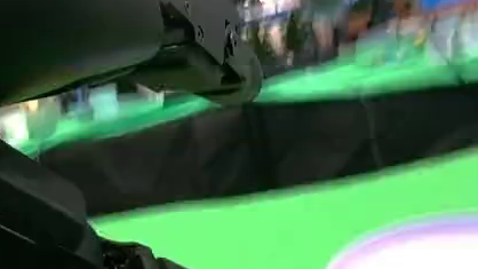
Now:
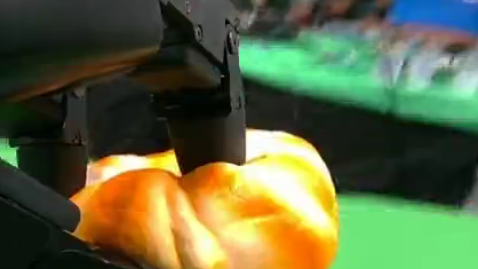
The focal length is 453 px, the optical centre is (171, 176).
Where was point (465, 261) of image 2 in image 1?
out of view
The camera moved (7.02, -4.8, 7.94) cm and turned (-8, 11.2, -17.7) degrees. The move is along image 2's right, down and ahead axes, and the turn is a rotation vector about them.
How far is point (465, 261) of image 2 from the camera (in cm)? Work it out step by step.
Same point in image 1: out of view, so can't triangulate
Depth by eye ≈ 42.8 cm
